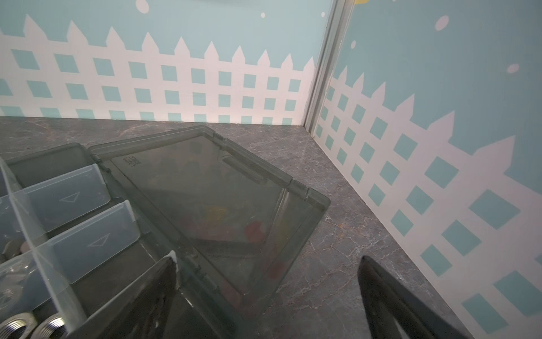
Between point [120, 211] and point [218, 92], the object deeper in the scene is point [218, 92].
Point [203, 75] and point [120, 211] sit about 345 millimetres from each other.
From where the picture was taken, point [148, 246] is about 204 millimetres away.
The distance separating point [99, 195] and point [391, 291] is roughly 292 millimetres.
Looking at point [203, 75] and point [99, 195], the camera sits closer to point [99, 195].
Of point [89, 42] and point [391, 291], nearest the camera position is point [391, 291].
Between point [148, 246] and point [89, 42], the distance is 394 millimetres.
